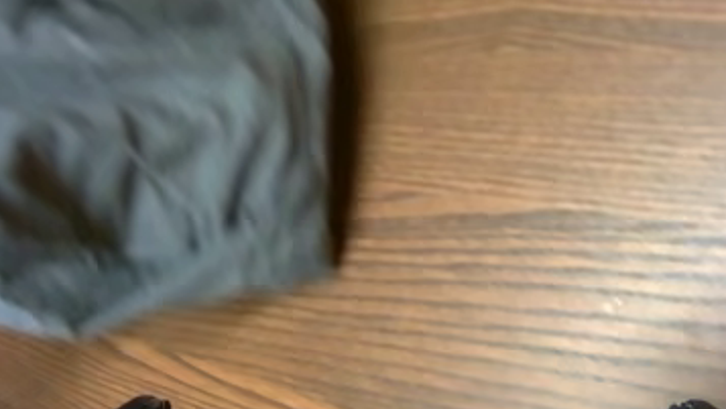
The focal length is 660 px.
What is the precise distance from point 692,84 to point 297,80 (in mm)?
187

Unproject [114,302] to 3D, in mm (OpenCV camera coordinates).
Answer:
(-122, 48, 337)

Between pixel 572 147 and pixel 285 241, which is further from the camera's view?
pixel 285 241

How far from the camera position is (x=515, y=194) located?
1.071 ft

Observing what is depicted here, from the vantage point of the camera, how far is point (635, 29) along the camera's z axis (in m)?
0.30

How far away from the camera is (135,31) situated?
1.003 feet

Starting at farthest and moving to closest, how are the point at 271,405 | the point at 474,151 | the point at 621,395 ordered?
1. the point at 271,405
2. the point at 474,151
3. the point at 621,395

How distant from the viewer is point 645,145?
29.6 cm

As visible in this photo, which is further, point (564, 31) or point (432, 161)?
point (432, 161)

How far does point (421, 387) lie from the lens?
339 millimetres

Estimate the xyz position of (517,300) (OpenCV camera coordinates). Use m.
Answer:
(0.076, 0.047, 0.319)

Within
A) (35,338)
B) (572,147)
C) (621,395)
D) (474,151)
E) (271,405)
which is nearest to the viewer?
(621,395)

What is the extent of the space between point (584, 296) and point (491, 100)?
0.11 metres

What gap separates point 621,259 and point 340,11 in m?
0.22

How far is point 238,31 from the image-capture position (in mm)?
321

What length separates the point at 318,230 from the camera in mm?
356

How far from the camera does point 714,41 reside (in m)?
0.28

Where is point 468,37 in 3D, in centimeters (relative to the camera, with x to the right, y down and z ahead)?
(5.8, -9.0, 35.2)

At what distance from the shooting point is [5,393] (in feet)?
1.71

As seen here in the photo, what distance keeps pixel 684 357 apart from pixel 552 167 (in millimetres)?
105

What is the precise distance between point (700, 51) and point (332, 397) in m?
0.26

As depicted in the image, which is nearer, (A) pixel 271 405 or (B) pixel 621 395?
(B) pixel 621 395

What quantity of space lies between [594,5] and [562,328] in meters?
0.16
